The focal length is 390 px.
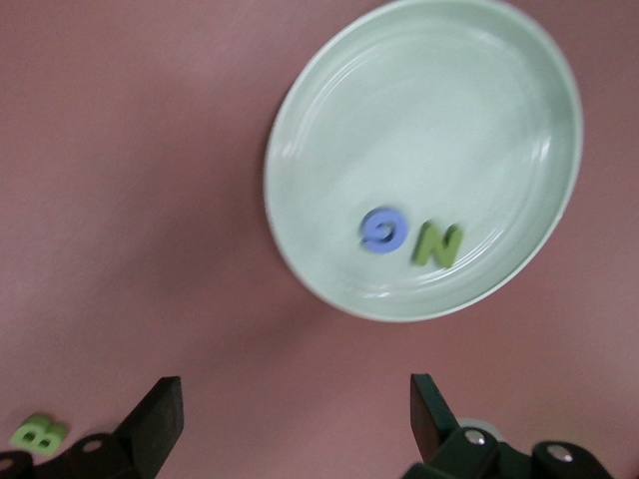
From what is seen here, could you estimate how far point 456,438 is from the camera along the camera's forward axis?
105mm

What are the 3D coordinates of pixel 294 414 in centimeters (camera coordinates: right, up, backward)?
(-2.3, -14.7, -32.5)

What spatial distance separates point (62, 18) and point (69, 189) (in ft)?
0.298

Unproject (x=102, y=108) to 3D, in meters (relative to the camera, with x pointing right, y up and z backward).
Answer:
(-0.123, 0.074, -0.215)

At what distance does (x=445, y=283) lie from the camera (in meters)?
0.284

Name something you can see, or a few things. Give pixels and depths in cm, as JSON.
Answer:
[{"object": "pale green plate", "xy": [430, 111], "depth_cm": 23.9}, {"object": "green letter", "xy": [436, 241], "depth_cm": 27.0}, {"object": "blue letter", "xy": [380, 229], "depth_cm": 26.2}]

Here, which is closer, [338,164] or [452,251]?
[338,164]

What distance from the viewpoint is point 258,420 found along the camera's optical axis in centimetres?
32.2

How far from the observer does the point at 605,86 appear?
0.834ft

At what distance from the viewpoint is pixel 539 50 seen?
0.721 ft

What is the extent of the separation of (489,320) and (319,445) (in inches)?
7.31

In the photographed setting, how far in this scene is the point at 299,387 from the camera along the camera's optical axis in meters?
0.314

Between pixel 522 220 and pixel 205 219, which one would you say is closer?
pixel 205 219

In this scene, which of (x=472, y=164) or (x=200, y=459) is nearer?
(x=472, y=164)

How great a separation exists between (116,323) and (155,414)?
16.7cm

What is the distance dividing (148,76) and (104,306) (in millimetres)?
154

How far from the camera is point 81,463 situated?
0.096 meters

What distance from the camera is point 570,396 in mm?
370
